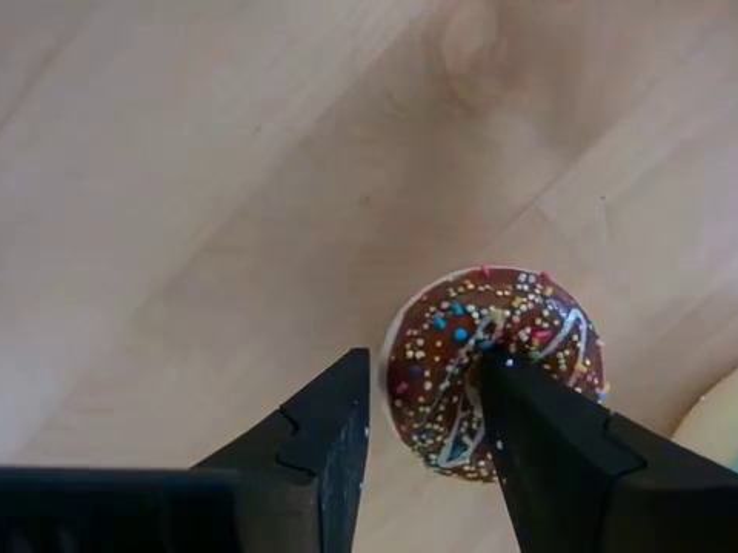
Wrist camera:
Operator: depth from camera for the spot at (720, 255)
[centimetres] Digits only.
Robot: 12.0
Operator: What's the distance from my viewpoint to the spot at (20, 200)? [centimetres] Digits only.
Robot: 11.5
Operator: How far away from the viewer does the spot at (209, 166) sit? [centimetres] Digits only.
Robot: 11.4
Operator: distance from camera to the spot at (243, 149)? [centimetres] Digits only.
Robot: 11.3
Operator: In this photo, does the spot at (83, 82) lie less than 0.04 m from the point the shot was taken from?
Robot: nope
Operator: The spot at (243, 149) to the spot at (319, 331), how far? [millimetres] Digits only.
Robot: 47
